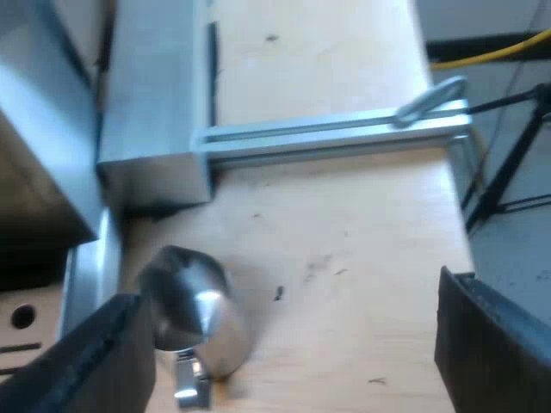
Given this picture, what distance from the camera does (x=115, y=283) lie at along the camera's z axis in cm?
43.5

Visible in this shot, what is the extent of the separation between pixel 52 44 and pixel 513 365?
1.281ft

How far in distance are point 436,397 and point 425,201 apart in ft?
0.56

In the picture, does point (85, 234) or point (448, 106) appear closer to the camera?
point (85, 234)

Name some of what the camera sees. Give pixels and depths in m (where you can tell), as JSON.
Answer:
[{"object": "aluminium rail", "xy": [337, 133], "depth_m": 0.490}, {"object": "shiny metal holder", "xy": [191, 311], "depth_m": 0.332}, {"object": "yellow cable", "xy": [492, 54]}, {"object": "wooden tabletop", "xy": [344, 249], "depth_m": 0.460}]

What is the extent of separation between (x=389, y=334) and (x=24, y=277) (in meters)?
0.29

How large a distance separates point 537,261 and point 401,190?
1014 mm

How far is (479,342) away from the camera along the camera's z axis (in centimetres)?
9.3

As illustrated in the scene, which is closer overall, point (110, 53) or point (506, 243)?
point (110, 53)

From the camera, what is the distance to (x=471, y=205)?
55.96 inches

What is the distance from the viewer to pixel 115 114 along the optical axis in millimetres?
451

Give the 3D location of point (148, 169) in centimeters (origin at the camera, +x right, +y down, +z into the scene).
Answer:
(-11.2, -3.9, 44.0)

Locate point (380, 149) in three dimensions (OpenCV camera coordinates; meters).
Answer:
(0.094, -0.064, 0.506)

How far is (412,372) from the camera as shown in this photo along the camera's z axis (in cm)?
40.3

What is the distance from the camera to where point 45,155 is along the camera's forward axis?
13.58 inches

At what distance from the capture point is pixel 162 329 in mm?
329

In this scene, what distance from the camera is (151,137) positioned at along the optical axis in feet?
1.43

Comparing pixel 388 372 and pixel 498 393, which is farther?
pixel 388 372
